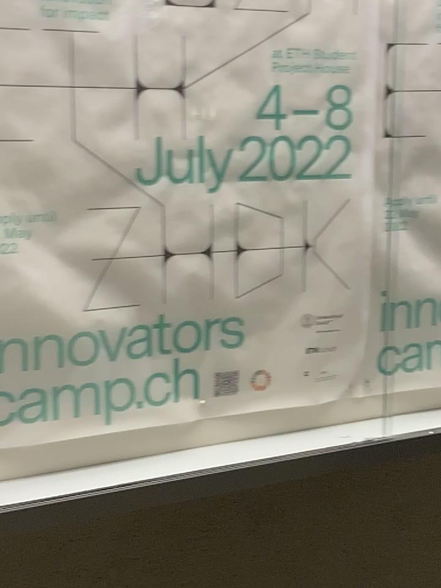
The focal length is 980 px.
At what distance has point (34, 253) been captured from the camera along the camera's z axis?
6.25 feet

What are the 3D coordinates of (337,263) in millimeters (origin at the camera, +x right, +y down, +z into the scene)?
(261, -68, 2177)

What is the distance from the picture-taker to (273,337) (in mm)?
2151

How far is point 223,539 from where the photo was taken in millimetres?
2244

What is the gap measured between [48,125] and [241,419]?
76 cm

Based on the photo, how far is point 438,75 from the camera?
218cm

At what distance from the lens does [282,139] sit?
206 cm

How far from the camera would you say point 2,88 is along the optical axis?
1817mm

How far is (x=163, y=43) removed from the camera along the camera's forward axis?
1923 millimetres

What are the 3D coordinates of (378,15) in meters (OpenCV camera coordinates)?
(0.34, -0.60, 2.09)

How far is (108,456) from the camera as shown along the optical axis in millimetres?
2061

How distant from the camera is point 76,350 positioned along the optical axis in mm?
1981

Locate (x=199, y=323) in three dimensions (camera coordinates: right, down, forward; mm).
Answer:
(-43, 61, 2077)
